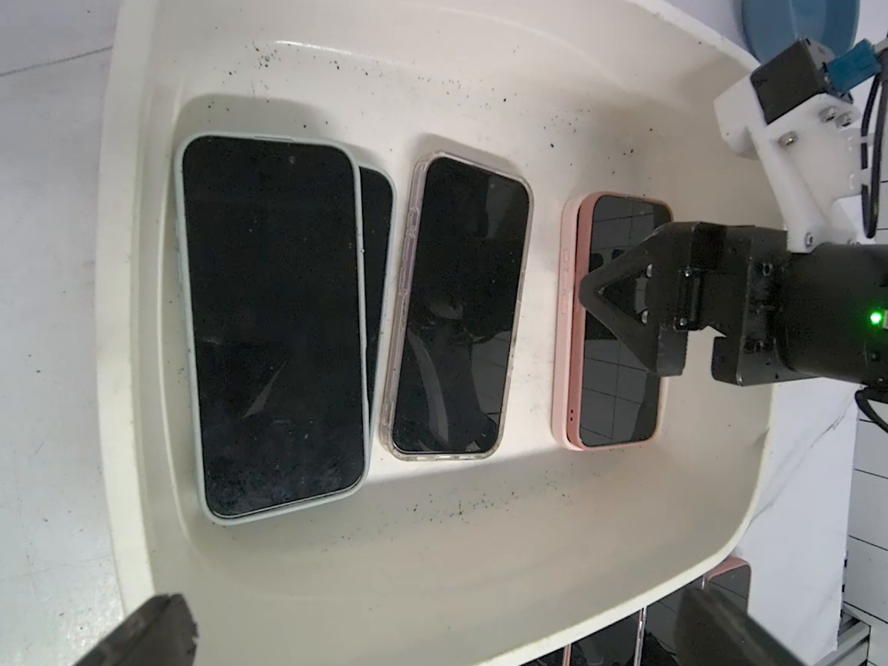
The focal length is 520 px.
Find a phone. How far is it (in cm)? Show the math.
Location: (267, 195)
Edges: (265, 137), (282, 511)
Size in pixels = sqrt((282 - 265)^2 + (511 - 137)^2) = 374 px
Real size ≈ 14.9 cm
Depth = focal length * real size / size in pixels = 520 * 14.9 / 374 = 20.7 cm
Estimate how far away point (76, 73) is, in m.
0.194
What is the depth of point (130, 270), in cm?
14.1
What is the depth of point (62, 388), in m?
0.199
